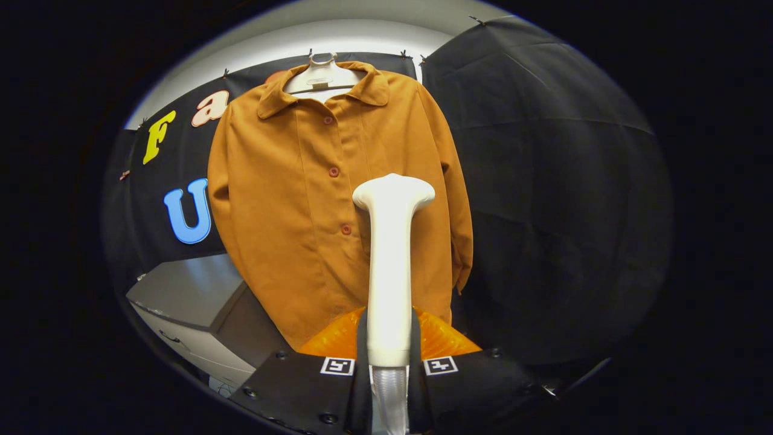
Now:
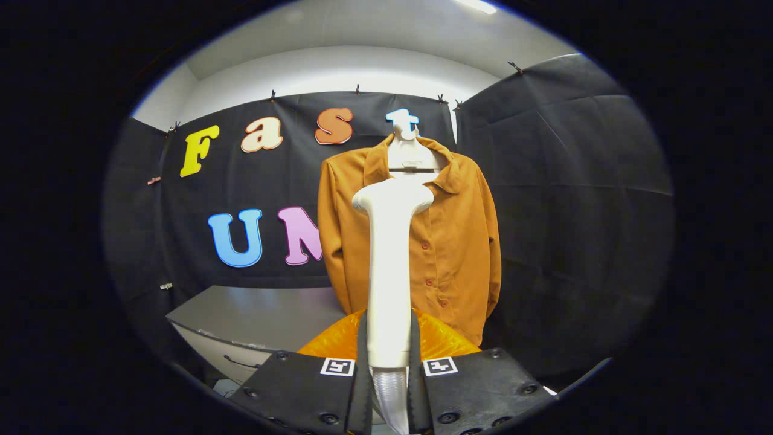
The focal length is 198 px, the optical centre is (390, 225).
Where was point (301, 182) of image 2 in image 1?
hidden
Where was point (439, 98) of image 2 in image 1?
[402, 53]
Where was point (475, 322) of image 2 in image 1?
[435, 294]
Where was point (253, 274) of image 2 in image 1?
[206, 248]
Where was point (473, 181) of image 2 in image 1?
[410, 95]
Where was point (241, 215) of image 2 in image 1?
[190, 187]
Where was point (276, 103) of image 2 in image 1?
[228, 78]
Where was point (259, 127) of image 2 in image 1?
[209, 101]
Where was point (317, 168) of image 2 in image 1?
hidden
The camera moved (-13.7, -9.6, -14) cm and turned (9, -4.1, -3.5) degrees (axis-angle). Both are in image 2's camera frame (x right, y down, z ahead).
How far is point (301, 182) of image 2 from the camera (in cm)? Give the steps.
In image 1: hidden, so can't triangulate
Estimated depth ~ 87.0 cm
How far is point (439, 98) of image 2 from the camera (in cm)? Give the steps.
In image 1: (402, 53)
Lens distortion: too large to triangulate
Estimated depth ~ 111.7 cm
